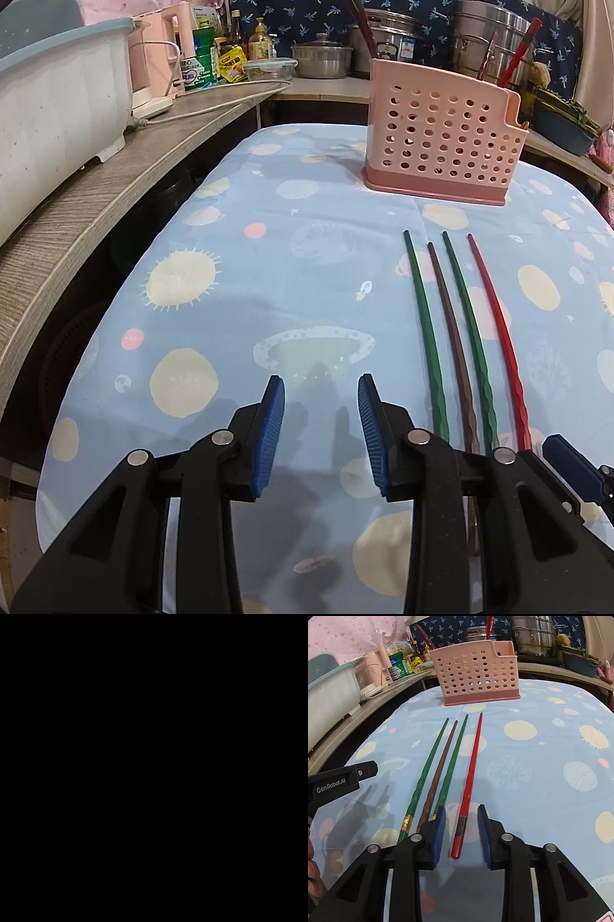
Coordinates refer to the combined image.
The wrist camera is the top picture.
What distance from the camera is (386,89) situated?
20.9 cm

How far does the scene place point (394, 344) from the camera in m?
0.180

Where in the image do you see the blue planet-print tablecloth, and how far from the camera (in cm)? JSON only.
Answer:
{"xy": [271, 264], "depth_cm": 22.6}

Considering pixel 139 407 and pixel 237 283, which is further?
pixel 237 283

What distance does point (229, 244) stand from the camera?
0.243 meters

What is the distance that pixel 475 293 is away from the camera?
7.97 inches

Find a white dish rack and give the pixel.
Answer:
(27,132)

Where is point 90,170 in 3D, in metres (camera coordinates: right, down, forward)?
(-0.264, -0.164, 0.250)

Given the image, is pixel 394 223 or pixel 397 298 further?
pixel 394 223

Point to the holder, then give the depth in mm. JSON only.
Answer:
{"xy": [442, 137], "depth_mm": 235}

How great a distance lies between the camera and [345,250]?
23.3 cm

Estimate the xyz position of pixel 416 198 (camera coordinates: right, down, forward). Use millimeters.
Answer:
(118, -118, 283)

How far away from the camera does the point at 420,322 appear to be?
0.618 ft

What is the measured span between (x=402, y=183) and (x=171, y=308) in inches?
10.28

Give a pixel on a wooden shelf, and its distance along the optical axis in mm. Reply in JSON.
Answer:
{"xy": [82, 212], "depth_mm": 187}

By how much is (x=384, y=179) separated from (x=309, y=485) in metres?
0.293

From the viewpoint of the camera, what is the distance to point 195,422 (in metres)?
0.152

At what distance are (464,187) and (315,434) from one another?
300mm

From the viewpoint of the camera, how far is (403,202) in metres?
0.277

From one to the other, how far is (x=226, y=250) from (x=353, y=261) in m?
0.107

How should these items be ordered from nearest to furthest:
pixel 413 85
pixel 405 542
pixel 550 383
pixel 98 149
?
pixel 405 542 → pixel 550 383 → pixel 413 85 → pixel 98 149

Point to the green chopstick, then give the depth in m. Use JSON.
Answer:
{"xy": [428, 332], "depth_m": 0.182}
